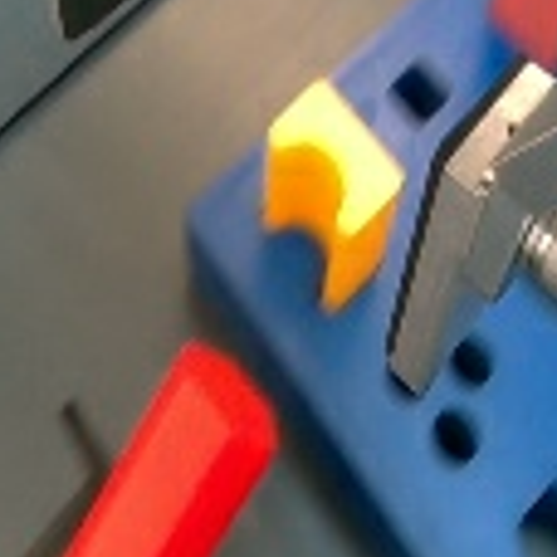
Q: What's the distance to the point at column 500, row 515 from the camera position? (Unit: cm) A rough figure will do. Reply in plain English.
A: The point at column 500, row 515 has a depth from the camera of 31cm.
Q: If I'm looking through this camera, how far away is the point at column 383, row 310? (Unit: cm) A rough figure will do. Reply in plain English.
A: Judging by eye, the point at column 383, row 310 is 33cm from the camera.
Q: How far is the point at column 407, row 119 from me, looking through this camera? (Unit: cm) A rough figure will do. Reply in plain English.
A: Judging by eye, the point at column 407, row 119 is 40cm from the camera.
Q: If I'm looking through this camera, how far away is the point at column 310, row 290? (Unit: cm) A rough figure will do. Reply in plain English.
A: The photo places the point at column 310, row 290 at a depth of 34cm.
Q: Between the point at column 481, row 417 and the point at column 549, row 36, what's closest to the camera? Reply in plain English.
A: Between the point at column 481, row 417 and the point at column 549, row 36, the one more in the foreground is the point at column 481, row 417.
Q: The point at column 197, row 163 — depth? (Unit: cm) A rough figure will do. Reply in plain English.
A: The camera is separated from the point at column 197, row 163 by 41cm.
